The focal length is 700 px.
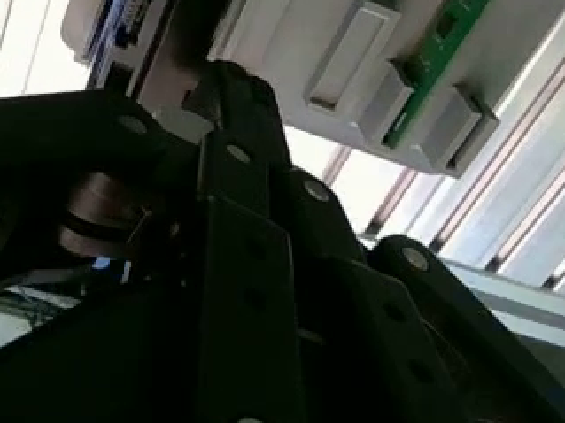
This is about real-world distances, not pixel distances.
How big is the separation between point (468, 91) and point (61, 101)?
275mm

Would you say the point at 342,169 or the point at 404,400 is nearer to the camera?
the point at 404,400

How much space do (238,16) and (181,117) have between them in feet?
0.59

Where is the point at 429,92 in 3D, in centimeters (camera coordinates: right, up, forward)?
(6.3, 5.2, 31.3)

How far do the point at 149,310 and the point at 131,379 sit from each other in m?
0.01

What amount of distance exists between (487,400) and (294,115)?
0.24 meters

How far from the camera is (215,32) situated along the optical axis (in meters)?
0.16

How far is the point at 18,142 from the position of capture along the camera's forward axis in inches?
3.63

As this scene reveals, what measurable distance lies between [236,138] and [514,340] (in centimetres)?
5.6

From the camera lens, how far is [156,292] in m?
0.09

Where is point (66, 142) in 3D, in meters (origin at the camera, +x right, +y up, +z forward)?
(-0.031, 0.010, 0.097)

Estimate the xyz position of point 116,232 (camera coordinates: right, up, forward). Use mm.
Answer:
(-26, -3, 107)

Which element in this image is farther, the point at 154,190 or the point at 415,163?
the point at 415,163

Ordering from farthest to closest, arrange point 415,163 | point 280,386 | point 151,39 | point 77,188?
point 415,163 → point 151,39 → point 77,188 → point 280,386

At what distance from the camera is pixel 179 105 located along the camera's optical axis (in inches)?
6.63

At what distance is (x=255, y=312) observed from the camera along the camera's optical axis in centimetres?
8.3

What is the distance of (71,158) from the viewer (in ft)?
0.32

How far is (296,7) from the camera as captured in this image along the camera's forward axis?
30.9 cm

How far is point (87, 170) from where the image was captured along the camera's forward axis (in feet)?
0.33

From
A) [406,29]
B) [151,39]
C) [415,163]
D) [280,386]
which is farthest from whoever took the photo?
[415,163]

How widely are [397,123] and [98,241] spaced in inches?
9.41

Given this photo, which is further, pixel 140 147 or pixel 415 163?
pixel 415 163

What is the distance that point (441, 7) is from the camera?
0.32 metres
